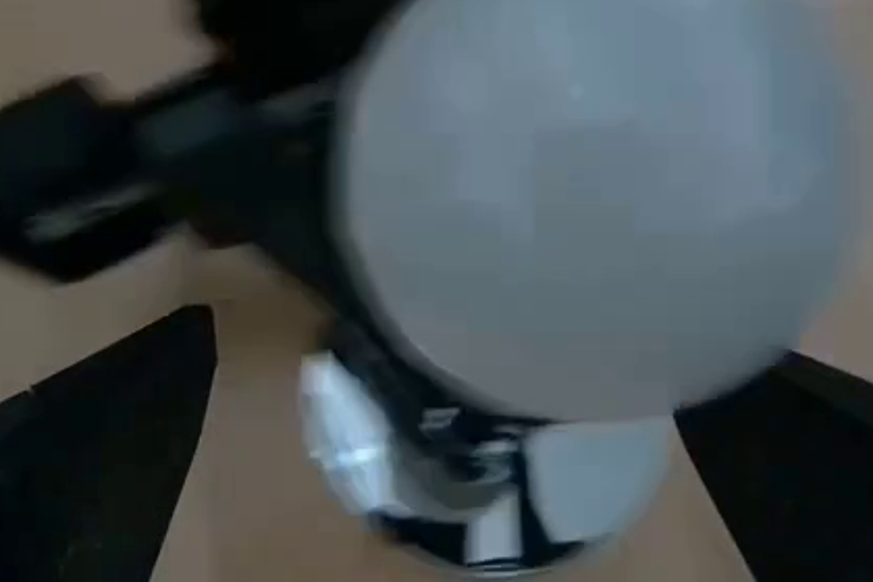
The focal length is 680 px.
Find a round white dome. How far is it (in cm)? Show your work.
Location: (597, 134)
Edge pixels: (341, 168), (851, 168)
Apparent size = 851 − 341 = 510 px
True size ≈ 5.2 cm
Distance from the camera = focal length × true size ÷ apparent size = 680 × 5.2 ÷ 510 = 6.9 cm
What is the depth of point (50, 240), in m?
0.15
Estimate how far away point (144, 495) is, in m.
0.08
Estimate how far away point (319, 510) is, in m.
0.20
